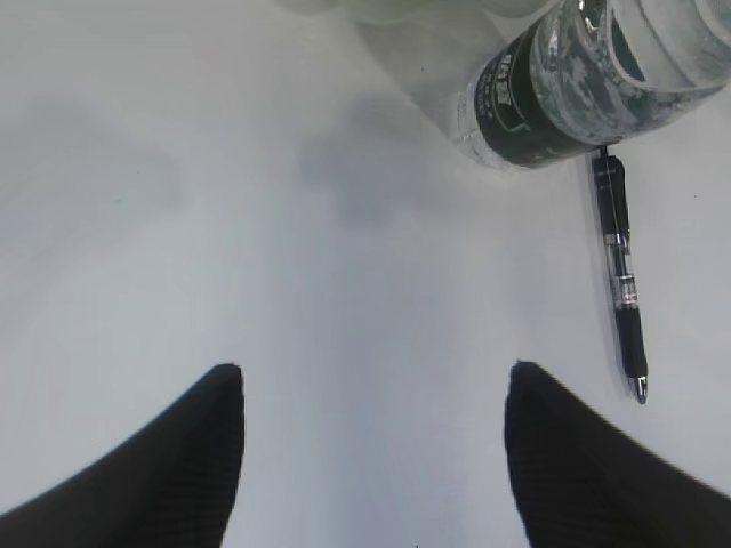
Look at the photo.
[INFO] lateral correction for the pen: right
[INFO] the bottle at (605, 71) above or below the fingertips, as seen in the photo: above
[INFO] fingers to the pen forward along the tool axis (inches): 8.0
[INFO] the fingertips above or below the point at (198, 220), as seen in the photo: below
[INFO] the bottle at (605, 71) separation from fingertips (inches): 5.3
